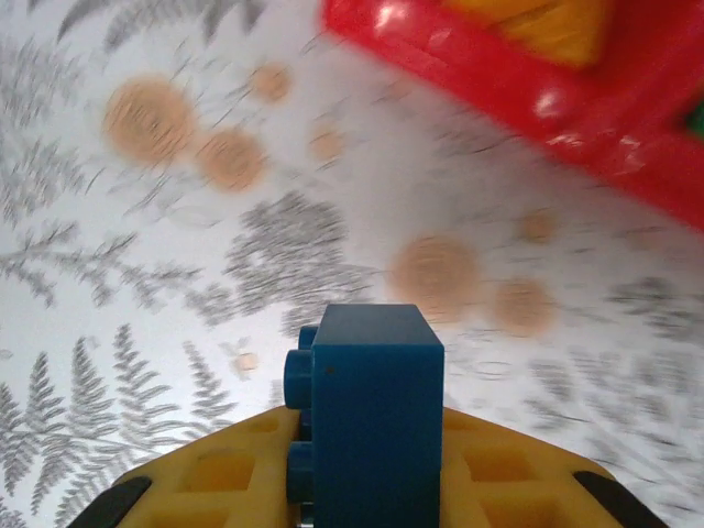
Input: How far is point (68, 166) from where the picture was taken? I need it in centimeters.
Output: 19.1 centimeters.
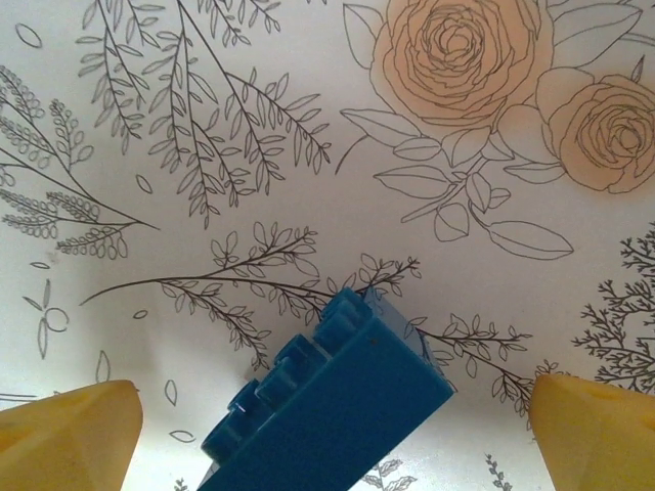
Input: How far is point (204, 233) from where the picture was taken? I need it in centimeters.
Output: 10.1 centimeters.
